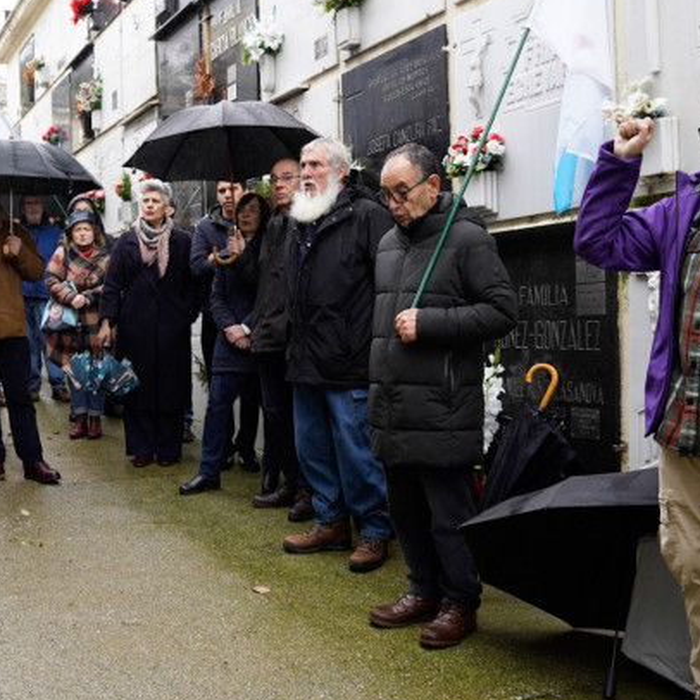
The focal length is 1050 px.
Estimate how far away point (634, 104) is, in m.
4.352
